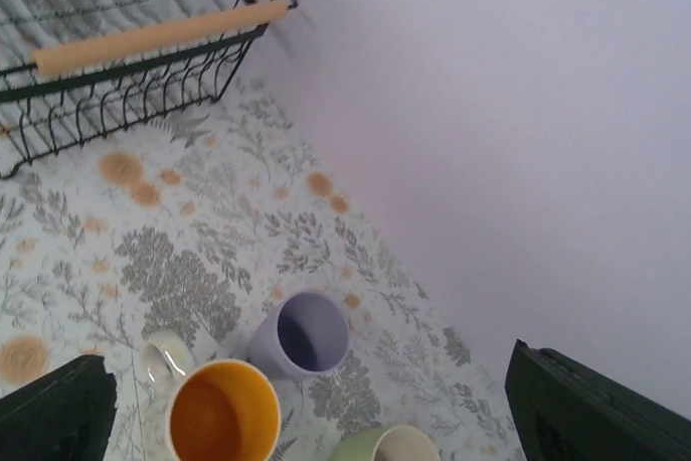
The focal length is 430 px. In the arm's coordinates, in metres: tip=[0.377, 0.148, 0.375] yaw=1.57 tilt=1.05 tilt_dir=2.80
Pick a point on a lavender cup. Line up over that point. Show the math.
Lavender cup: at (305, 332)
Going straight down, the gripper lands at: (116, 441)
Gap right in the image ≈ 0.164 m
Gap up in the image ≈ 0.108 m
Image right, in the arm's axes = (cos(yaw), sin(yaw)) = (cos(1.57), sin(1.57)) = (0.001, 1.000)
Image up, in the arm's axes = (-sin(yaw), cos(yaw)) = (-1.000, 0.001)
Move = gap right × image right + gap up × image up = 0.164 × (0.001, 1.000) + 0.108 × (-1.000, 0.001) = (-0.108, 0.164) m
Goal = tip + move = (0.377, 0.148) + (-0.108, 0.164) = (0.269, 0.312) m
Distance to move = √((-0.108)² + 0.164²) = 0.196 m
Already lined up (within 0.02 m)? 0.196 ≥ 0.02, so no
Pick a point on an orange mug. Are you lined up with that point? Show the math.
Orange mug: at (223, 413)
Going straight down, the gripper lands at: (116, 441)
Gap right in the image ≈ 0.090 m
Gap up in the image ≈ 0.026 m
Image right, in the arm's axes = (cos(yaw), sin(yaw)) = (cos(1.57), sin(1.57)) = (0.001, 1.000)
Image up, in the arm's axes = (-sin(yaw), cos(yaw)) = (-1.000, 0.001)
Move = gap right × image right + gap up × image up = 0.090 × (0.001, 1.000) + 0.026 × (-1.000, 0.001) = (-0.026, 0.090) m
Goal = tip + move = (0.377, 0.148) + (-0.026, 0.090) = (0.351, 0.238) m
Distance to move = √((-0.026)² + 0.090²) = 0.094 m
Lined up (within 0.02 m)? 0.094 ≥ 0.02, so no
